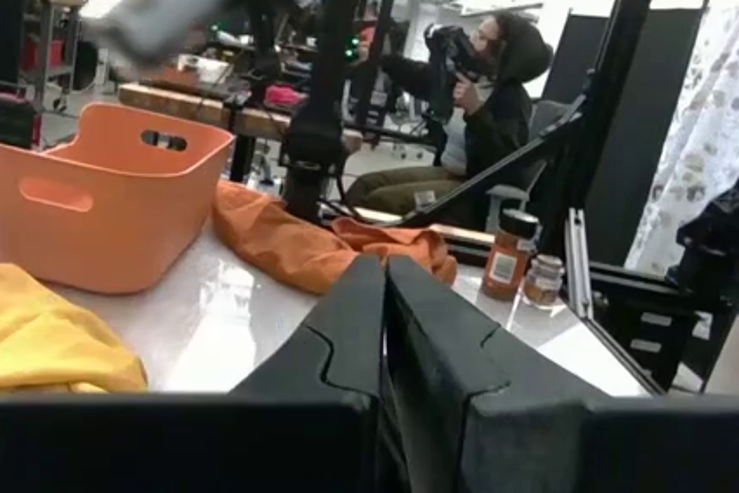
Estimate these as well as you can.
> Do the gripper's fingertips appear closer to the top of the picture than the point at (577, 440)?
Yes.
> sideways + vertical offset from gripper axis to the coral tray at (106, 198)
The alignment correction needed for the coral tray at (106, 198) in the end effector's frame is 0.194 m left and 0.107 m down.
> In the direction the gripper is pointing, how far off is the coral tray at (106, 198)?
To be level with the coral tray at (106, 198), the gripper must still advance 0.321 m.
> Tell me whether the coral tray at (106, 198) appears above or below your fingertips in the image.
In the image, the coral tray at (106, 198) is above the fingertips.
